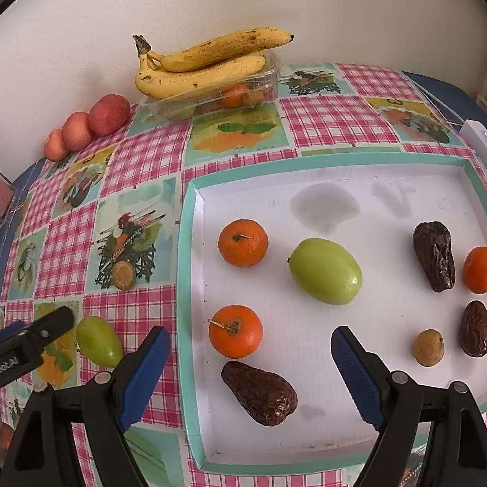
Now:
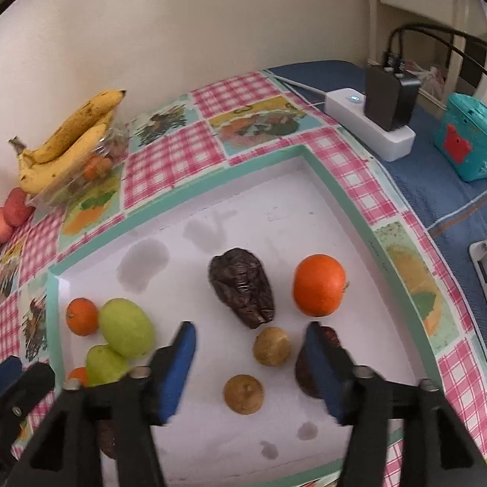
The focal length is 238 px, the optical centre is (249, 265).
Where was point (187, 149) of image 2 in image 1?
[357, 116]
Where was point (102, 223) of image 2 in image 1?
[263, 151]
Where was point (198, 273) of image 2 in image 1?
[392, 232]
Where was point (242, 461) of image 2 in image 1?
hidden
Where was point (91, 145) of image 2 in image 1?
[251, 71]
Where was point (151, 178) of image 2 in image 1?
[325, 129]
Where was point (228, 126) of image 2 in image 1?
[388, 112]
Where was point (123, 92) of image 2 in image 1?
[291, 37]
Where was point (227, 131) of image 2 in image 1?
[391, 116]
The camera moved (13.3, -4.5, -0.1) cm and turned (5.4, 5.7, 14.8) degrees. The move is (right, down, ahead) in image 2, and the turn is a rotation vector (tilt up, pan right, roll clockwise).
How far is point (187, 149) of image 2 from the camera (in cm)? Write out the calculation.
Match in image 1: (357, 116)
Lens distortion: too large to triangulate
Estimated depth ≈ 25.2 cm
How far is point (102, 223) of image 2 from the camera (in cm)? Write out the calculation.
Match in image 1: (263, 151)
Lens distortion: too large to triangulate
Estimated depth ≈ 23.4 cm
